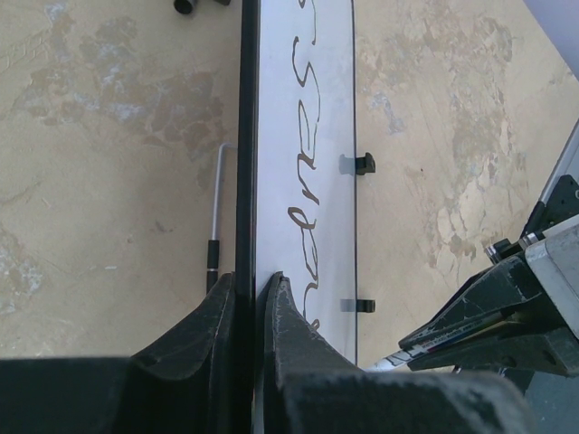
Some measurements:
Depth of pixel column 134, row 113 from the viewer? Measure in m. 0.343
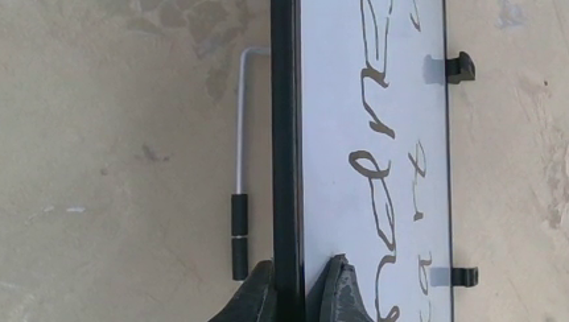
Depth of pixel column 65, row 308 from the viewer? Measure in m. 0.333
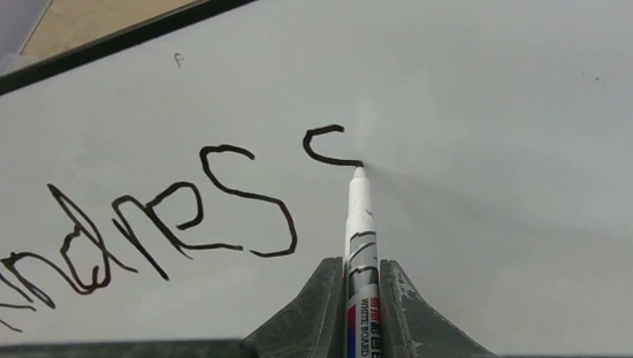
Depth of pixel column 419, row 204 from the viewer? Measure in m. 0.204
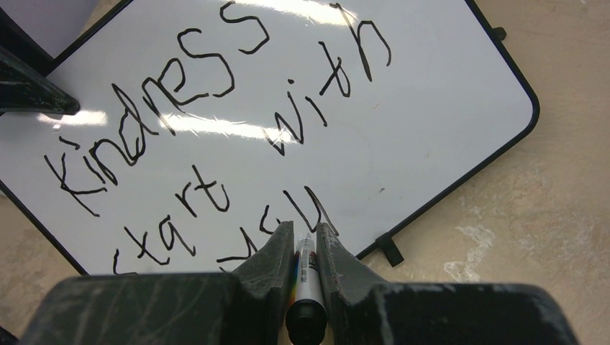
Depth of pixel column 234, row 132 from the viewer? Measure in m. 0.266
